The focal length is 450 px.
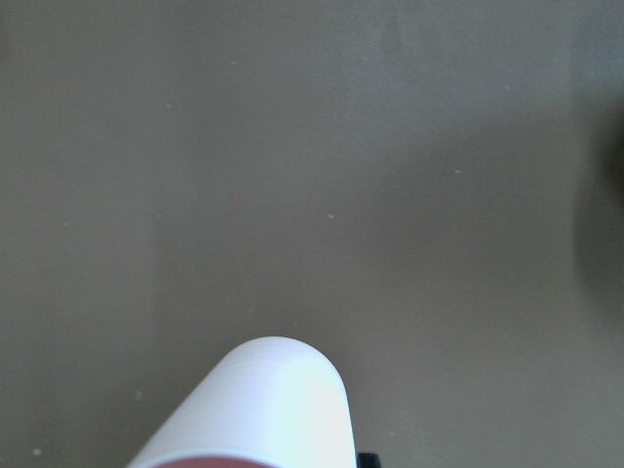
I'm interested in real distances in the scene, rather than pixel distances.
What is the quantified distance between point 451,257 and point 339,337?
61 mm

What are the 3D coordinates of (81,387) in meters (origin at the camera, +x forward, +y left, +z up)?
(0.207, 0.107, -0.071)

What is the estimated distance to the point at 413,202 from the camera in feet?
0.658

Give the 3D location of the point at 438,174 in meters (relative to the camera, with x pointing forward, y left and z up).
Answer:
(0.200, -0.055, 0.026)

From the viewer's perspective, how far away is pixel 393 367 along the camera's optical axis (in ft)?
0.660

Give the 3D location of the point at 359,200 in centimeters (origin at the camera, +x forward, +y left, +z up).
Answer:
(20.2, -2.1, 1.4)

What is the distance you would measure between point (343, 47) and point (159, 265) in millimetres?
129

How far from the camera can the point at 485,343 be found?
0.655ft

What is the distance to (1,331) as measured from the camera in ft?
0.684

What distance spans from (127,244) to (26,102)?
0.080 meters

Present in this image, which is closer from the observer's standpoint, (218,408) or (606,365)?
(218,408)

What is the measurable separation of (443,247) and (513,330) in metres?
0.048

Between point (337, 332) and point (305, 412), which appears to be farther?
point (337, 332)

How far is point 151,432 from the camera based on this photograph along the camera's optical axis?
0.674 feet

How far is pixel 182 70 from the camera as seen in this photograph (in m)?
0.204

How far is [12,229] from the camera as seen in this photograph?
0.682ft

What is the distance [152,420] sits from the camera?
0.674ft

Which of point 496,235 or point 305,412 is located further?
point 496,235

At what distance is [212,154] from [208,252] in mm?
44

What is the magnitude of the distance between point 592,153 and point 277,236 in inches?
5.65

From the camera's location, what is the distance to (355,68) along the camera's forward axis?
0.201 m
